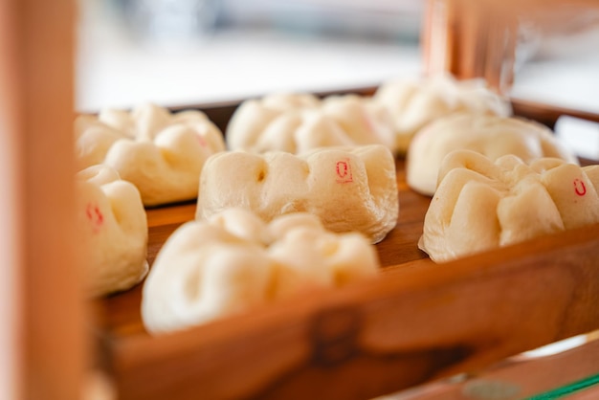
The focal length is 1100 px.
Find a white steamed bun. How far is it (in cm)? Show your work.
Position in the image: (247, 266)
Endpoints: (144, 287), (367, 241)
Size in the image = √((367 − 144)² + (287 − 241)²) = 228 px
Real size ≈ 8.8 cm
Distance = focal length × real size ÷ size in the image = 1100 × 8.8 ÷ 228 = 42.5 cm
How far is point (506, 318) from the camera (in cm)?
43.4
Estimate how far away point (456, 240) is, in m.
0.540
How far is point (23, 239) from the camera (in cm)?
35.7
